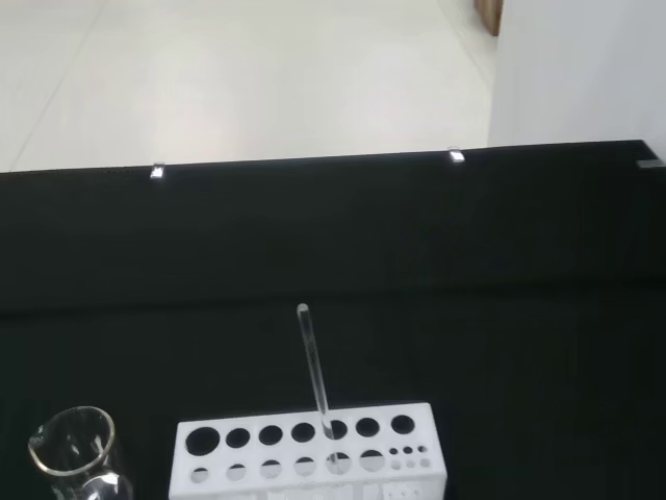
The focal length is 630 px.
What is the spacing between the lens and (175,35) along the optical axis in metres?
3.250

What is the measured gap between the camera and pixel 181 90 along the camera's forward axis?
2.801m

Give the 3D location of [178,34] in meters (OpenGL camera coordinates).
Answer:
(-0.803, 1.100, -3.262)

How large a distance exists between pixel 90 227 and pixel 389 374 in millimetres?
499

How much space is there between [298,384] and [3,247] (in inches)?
19.10

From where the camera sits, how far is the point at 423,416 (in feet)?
1.875

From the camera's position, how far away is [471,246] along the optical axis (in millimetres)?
890

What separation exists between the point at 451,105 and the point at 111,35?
1.782 m

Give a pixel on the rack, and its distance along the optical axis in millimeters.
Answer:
(313, 451), 545 millimeters

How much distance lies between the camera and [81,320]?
78.5 centimetres

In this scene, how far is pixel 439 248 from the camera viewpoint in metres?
0.886

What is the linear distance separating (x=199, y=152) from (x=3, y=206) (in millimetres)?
1490

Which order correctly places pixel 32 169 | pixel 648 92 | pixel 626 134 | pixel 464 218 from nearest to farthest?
pixel 464 218 < pixel 648 92 < pixel 626 134 < pixel 32 169

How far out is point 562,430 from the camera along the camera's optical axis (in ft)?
2.169

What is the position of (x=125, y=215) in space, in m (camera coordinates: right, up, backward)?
(-0.313, 0.053, -0.950)

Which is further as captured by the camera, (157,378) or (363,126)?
(363,126)

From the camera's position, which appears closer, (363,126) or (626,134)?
(626,134)

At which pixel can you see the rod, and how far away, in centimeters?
(313, 369), 49.6 centimeters

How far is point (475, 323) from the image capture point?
0.777 meters
